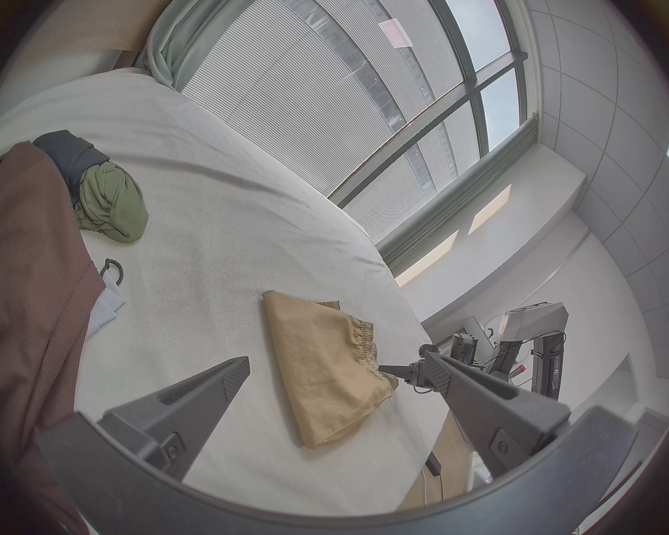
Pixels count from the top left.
pixel (414, 289) depth (from camera) (m): 2.066
range to pixel (411, 399) (m): 0.457
sensor-to-pixel (303, 127) distance (m): 1.019
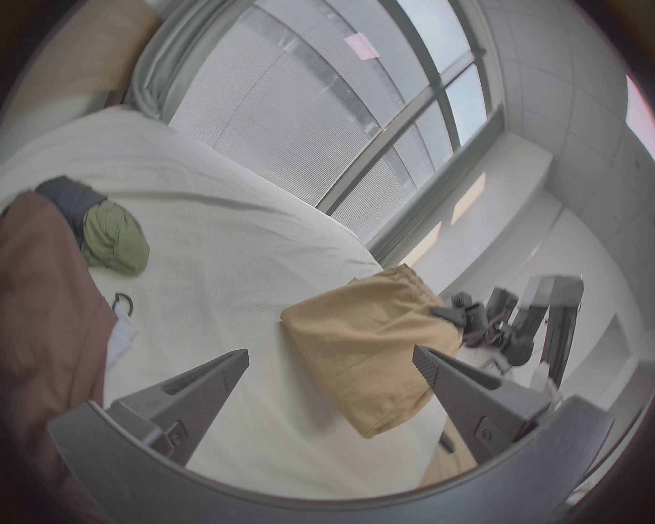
pixel (215, 121) depth (from camera) (m): 0.766
range to pixel (341, 239) (m): 1.143
sensor-to-pixel (438, 165) distance (m): 1.650
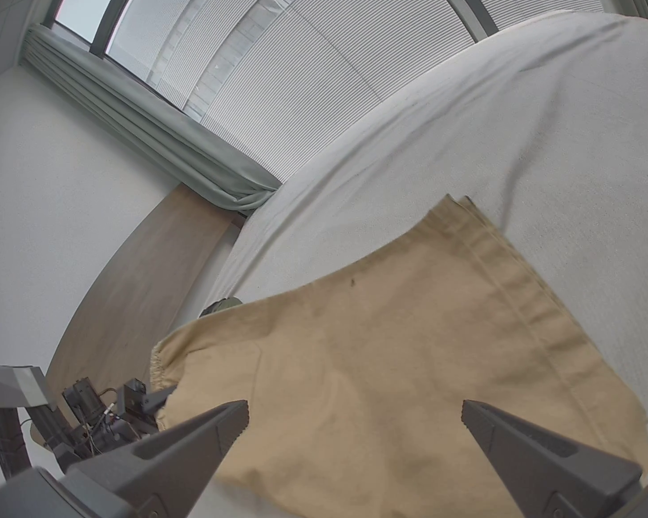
pixel (391, 383) depth (from camera) (m): 0.141
range to pixel (324, 145) (m): 1.221
sensor-to-pixel (398, 385) distance (m): 0.137
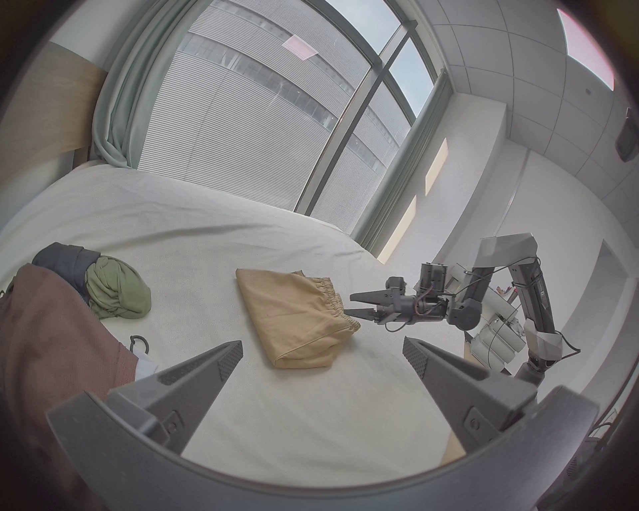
pixel (356, 110) depth (from camera) (m): 1.175
range to pixel (253, 114) (m): 0.914
sensor-to-pixel (207, 250) distance (m): 0.418
